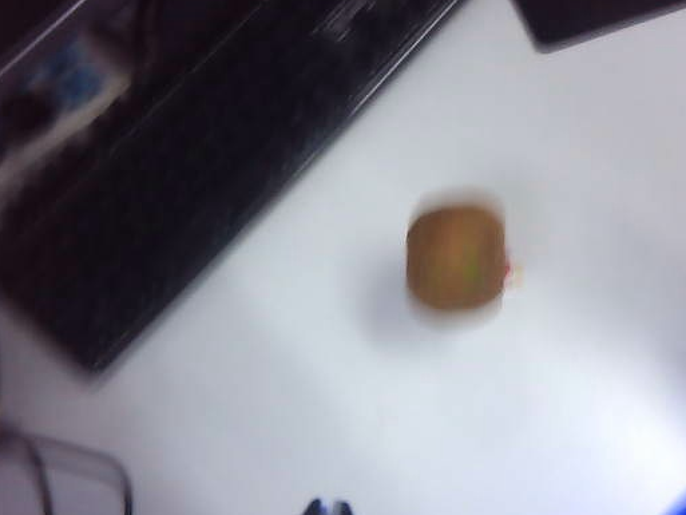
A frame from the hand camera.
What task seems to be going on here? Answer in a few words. Possibly reaching for the brown object
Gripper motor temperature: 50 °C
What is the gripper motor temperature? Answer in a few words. 50 °C
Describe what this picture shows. A blurry view of a white surface with a rounded brown object on it, a long black object beside it, and part of another dark object at the top right.
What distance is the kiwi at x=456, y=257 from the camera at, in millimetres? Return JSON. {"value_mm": 301}
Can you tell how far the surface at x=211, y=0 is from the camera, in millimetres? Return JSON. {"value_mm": 474}
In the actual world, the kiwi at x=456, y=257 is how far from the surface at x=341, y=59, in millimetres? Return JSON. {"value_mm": 205}
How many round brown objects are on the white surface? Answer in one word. One
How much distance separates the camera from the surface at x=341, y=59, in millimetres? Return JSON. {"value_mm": 438}
